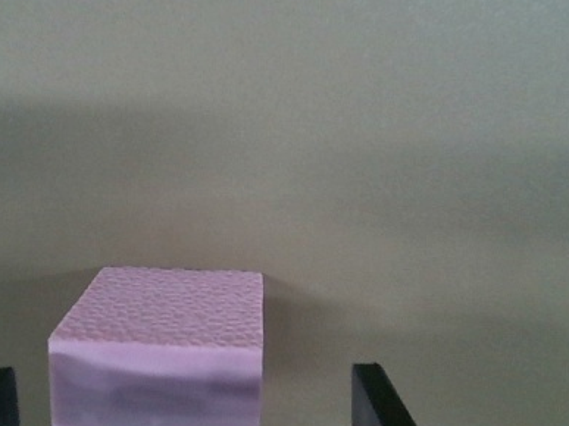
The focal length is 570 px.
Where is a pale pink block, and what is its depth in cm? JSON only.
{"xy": [156, 354], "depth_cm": 14.8}
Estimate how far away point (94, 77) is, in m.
0.194
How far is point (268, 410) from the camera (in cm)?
22.2
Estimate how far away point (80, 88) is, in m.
0.195
